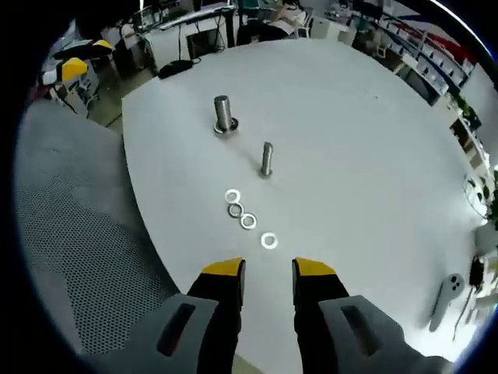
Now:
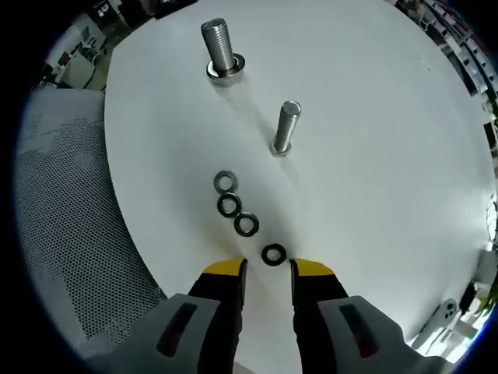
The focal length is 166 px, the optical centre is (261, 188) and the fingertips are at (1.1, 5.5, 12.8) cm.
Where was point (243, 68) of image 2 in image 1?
[237, 127]
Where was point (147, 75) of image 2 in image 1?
[165, 127]
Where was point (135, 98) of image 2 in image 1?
[156, 143]
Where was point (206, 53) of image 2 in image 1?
[214, 117]
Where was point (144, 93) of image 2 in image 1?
[165, 140]
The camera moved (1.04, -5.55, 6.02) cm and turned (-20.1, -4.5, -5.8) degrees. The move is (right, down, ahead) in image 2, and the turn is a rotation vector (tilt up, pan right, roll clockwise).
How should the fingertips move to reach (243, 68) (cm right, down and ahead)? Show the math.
In image 1: (237, 127)
Lens distortion: too large to triangulate
Estimated depth ~ 13.4 cm
Right of the camera ~ -1.8 cm
Down from the camera ~ -12.0 cm
From the fingertips = (right, down, depth) - fingertips = (-1.8, -12.0, 13.4) - (1.1, 5.5, 12.8) = (-2.9, -17.5, 0.6) cm
Between the fingers? no
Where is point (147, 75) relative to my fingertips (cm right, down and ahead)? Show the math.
In image 1: (165, 127)
Lens distortion: too large to triangulate
Estimated depth ~ 13.7 cm
Right of the camera ~ -14.9 cm
Down from the camera ~ -14.7 cm
From the fingertips = (right, down, depth) - fingertips = (-14.9, -14.7, 13.7) - (1.1, 5.5, 12.8) = (-16.0, -20.2, 0.9) cm
Between the fingers? no
